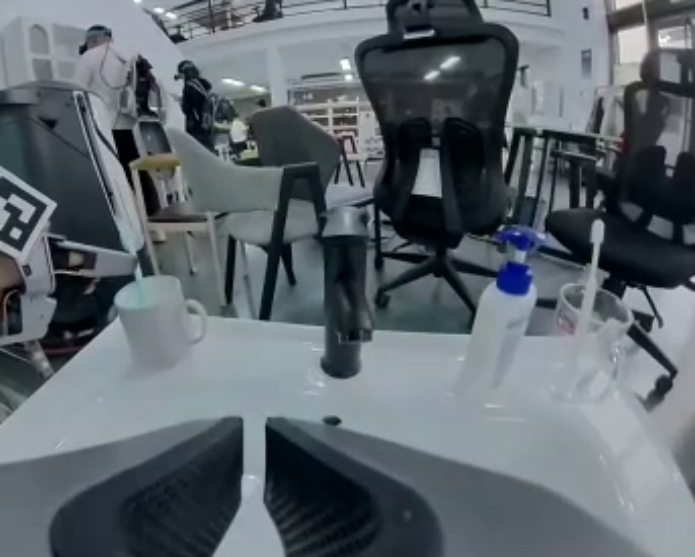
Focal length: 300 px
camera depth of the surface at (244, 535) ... 18 centimetres
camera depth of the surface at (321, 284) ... 150 centimetres
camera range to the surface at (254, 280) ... 152 centimetres
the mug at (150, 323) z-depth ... 28 centimetres
